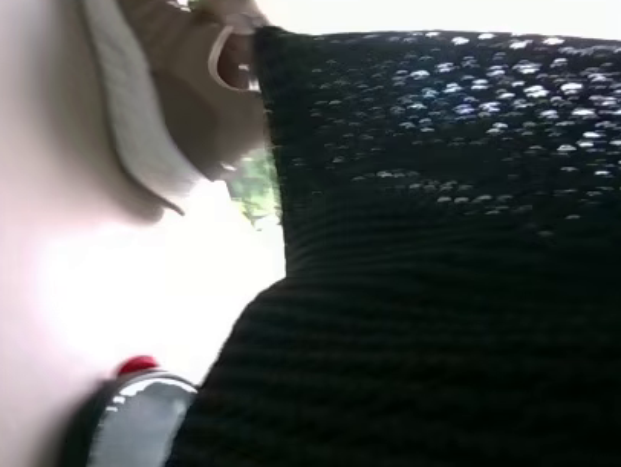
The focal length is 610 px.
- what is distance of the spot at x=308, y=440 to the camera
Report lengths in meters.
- around 0.068 meters
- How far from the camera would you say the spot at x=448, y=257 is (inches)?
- around 3.2 inches
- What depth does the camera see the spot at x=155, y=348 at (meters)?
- around 0.342 meters
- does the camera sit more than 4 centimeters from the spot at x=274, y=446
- yes
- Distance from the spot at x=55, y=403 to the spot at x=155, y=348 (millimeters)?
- around 102 millimeters
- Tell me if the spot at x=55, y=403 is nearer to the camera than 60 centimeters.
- yes
